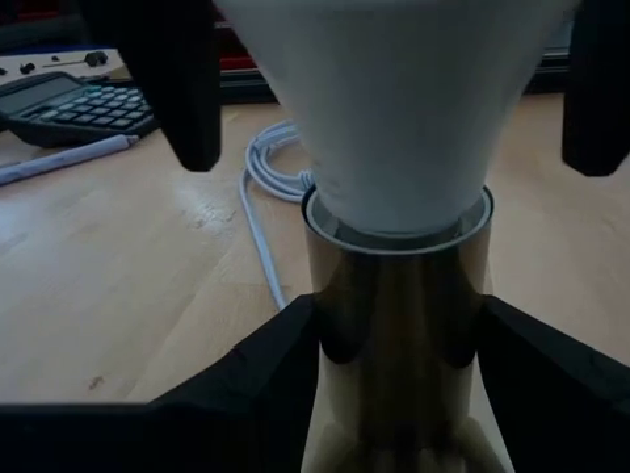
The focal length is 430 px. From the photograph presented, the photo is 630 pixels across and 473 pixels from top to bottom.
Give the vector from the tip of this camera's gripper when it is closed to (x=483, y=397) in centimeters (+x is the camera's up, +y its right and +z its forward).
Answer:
(-3.0, 3.2, 2.0)

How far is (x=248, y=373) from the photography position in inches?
2.61

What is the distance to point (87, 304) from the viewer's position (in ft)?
0.659

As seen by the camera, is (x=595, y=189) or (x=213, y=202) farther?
(x=213, y=202)

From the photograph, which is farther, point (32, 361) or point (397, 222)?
point (32, 361)

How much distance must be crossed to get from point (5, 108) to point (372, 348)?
44.7 centimetres

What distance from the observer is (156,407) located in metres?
0.037

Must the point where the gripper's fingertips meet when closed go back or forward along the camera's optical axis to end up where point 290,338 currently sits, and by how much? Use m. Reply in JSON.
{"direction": "back", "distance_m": 0.028}

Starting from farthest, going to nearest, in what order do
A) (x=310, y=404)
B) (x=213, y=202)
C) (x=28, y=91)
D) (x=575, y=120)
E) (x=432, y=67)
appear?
(x=28, y=91), (x=213, y=202), (x=310, y=404), (x=575, y=120), (x=432, y=67)

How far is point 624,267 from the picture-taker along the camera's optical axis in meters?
0.170

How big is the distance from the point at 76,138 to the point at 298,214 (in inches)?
9.98

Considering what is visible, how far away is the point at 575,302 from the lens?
0.516ft

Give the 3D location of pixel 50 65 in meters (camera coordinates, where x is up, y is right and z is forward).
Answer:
(0.318, -0.488, 0.834)

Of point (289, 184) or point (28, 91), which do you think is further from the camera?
point (28, 91)

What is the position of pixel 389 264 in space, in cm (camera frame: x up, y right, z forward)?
(-0.5, 1.3, 7.4)

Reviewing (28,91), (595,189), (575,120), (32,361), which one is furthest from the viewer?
(28,91)

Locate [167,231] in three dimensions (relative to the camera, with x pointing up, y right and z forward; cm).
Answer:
(0.3, -8.3, 24.9)

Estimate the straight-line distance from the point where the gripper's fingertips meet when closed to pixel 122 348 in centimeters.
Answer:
11.8

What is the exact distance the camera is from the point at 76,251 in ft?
0.797

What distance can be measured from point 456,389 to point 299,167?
22.5 cm

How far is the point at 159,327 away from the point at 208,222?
8.5 centimetres

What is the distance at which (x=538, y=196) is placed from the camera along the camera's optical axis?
22.9cm

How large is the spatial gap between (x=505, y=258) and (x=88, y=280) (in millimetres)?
200

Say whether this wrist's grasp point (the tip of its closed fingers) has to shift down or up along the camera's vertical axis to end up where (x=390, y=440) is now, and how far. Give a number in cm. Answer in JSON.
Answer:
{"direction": "down", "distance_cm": 3.2}

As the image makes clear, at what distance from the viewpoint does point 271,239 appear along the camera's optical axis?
0.227 metres

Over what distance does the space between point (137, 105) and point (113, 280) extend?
0.896ft

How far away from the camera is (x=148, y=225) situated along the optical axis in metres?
0.258
